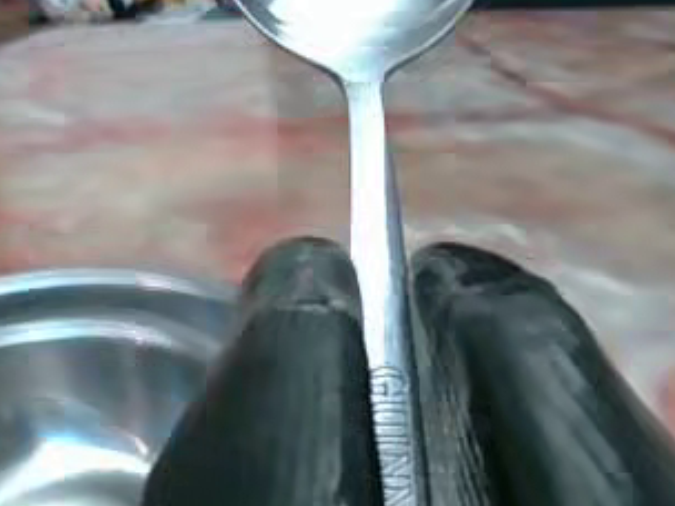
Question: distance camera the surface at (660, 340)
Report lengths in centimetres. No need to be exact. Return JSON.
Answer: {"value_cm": 33}

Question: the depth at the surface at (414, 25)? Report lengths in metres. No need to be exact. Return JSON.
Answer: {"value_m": 0.13}

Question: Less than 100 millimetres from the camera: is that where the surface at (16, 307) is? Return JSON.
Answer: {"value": false}

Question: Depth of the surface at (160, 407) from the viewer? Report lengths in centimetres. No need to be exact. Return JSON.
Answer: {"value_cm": 22}

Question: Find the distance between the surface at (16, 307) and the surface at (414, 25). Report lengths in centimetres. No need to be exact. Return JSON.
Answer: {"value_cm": 15}

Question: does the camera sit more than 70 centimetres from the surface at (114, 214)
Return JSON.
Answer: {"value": false}

